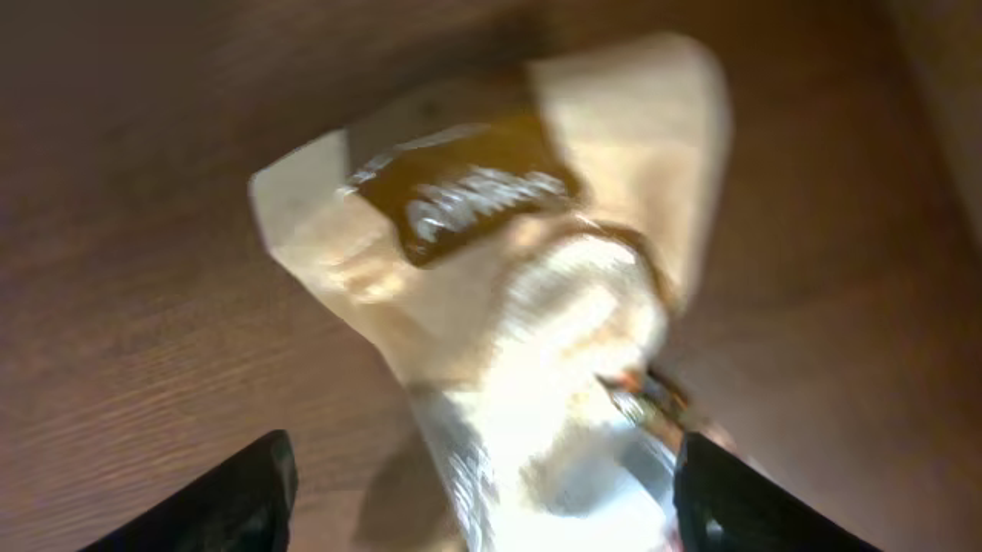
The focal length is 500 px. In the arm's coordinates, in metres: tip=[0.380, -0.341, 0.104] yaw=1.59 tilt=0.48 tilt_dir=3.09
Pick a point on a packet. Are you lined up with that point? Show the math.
Packet: pixel (485, 221)
Where the gripper would land: (478, 393)
Error right in the image ≈ 0.002 m
Error up in the image ≈ 0.057 m
Image right, in the arm's axes = (cos(yaw), sin(yaw)) = (cos(1.59), sin(1.59)) = (-0.019, 1.000)
Image up, in the arm's axes = (-sin(yaw), cos(yaw)) = (-1.000, -0.019)
Move = error right × image right + error up × image up = 0.002 × (-0.019, 1.000) + 0.057 × (-1.000, -0.019) = (-0.057, 0.001) m
New position = tip + move = (0.380, -0.341) + (-0.057, 0.001) = (0.323, -0.340) m
Length of the move = √((-0.057)² + 0.001²) = 0.057 m
Lined up (within 0.02 m)? 0.057 ≥ 0.02, so no
